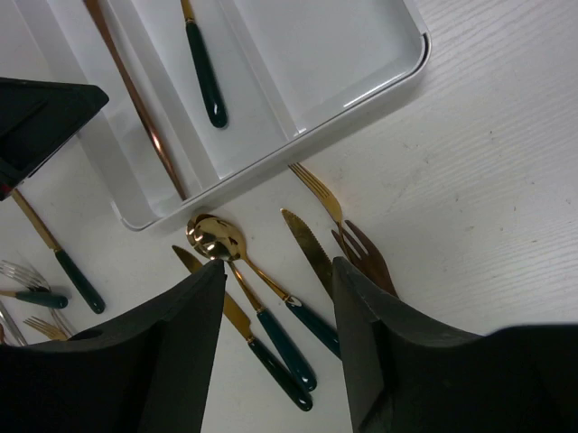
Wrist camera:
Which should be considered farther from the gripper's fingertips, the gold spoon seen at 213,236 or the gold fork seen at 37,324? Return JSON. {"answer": "gold fork"}
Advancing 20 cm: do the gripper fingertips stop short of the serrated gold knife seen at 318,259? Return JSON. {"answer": false}
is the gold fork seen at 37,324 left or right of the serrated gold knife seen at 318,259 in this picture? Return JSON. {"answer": "left"}
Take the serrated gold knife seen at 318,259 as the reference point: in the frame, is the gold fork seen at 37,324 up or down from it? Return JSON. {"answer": "down"}
